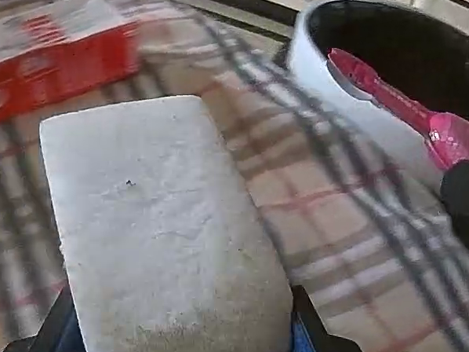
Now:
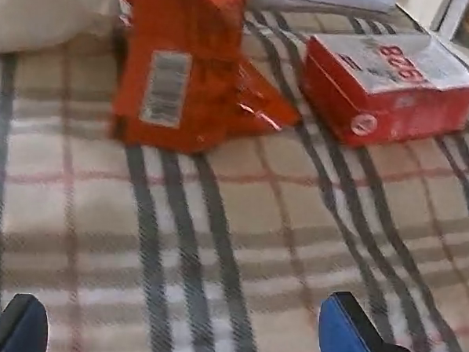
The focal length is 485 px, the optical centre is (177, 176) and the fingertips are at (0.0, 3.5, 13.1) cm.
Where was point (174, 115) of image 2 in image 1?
out of view
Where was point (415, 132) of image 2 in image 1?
[71, 89]
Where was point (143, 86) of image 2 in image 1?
out of view
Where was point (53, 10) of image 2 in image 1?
out of view
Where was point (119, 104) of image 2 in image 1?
out of view
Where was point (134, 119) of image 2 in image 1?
out of view
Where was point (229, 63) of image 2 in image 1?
out of view
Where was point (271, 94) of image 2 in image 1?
out of view
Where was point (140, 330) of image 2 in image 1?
out of view
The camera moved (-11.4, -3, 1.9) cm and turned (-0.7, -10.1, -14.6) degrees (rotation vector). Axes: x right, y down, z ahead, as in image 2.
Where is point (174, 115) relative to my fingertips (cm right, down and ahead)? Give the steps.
In image 1: out of view, so can't triangulate
Estimated depth ≈ 18.4 cm
Right of the camera = (x − centre x) × depth ÷ focal length = (174 − 177) × 18.4 ÷ 485 = -0.1 cm
Down from the camera = (y − centre y) × depth ÷ focal length = (115 − 176) × 18.4 ÷ 485 = -2.3 cm
Offset = (right, down, depth) − fingertips = (-0.1, -2.3, 18.4) − (0.0, 3.5, 13.1) = (-0.1, -5.8, 5.3) cm
If I closed now, would that point be between the fingertips? no
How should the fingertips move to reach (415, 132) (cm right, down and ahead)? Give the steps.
In image 1: (71, 89)
Lens distortion: too large to triangulate
Estimated depth ≈ 21.5 cm
Right of the camera ≈ 11.6 cm
Down from the camera ≈ -2.2 cm
Offset = (right, down, depth) − fingertips = (11.6, -2.2, 21.5) − (0.0, 3.5, 13.1) = (11.6, -5.7, 8.4) cm
If I closed now, would that point be between the fingertips? no
